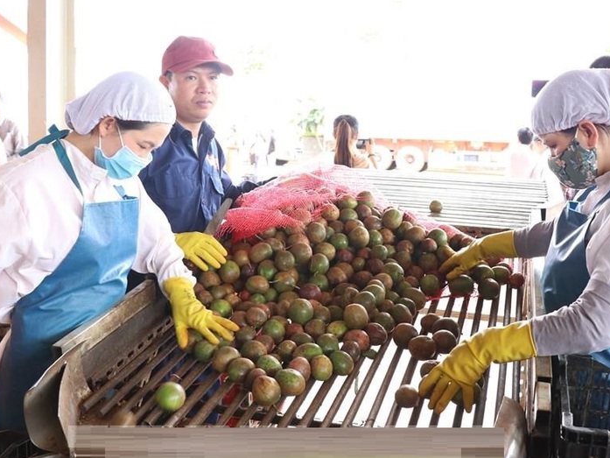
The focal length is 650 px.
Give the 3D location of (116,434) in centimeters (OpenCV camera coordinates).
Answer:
(-26, 29, 90)

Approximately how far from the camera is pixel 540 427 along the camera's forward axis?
1544 millimetres

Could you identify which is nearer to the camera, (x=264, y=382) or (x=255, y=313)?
(x=264, y=382)

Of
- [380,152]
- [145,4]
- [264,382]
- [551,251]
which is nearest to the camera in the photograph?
[264,382]

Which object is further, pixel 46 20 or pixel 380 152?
pixel 380 152

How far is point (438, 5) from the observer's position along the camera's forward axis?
41.3 ft

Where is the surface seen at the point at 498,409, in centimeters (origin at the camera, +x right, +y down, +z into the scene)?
(52, 49, 176)

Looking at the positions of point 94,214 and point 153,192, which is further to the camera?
point 153,192

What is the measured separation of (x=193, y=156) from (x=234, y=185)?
1.30 feet

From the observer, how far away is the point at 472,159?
11.8 m

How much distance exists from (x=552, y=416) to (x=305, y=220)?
58.8 inches

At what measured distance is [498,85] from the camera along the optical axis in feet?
40.2

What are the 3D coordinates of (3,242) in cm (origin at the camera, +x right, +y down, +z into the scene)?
(-84, 4, 178)

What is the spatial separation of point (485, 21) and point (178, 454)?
41.9 ft

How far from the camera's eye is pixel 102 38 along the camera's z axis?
8.11 meters

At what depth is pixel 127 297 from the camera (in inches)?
82.1

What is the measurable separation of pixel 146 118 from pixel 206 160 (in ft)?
3.58

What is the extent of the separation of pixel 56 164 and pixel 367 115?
35.9 feet

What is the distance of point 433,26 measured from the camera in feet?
41.9

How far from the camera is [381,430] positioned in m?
0.87

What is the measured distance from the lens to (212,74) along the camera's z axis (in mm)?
2998

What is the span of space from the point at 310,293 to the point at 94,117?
1.03 metres

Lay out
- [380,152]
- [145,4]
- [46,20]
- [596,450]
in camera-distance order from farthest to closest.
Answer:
[380,152] > [145,4] > [46,20] > [596,450]
